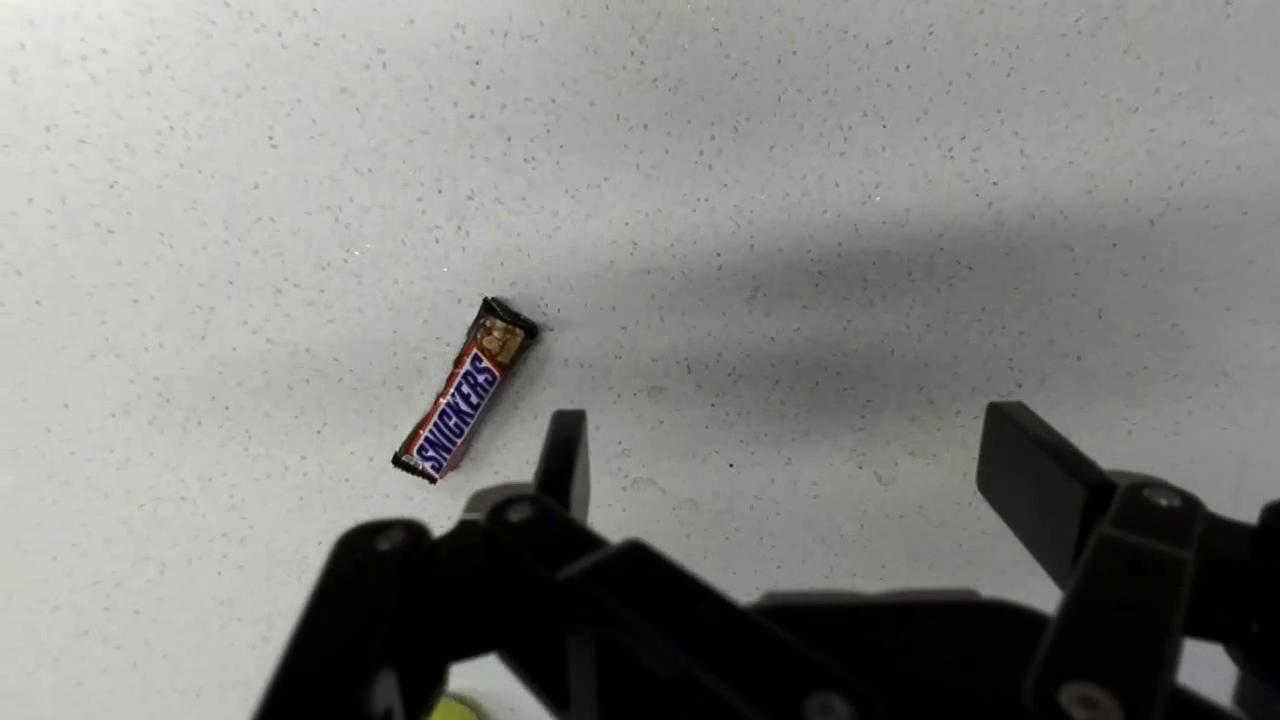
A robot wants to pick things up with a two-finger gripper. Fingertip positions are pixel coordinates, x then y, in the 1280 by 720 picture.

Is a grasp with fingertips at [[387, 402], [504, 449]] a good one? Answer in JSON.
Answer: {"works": true}

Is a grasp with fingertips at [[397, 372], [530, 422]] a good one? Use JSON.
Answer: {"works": true}

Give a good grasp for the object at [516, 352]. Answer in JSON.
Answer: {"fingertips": [[428, 370], [507, 413]]}

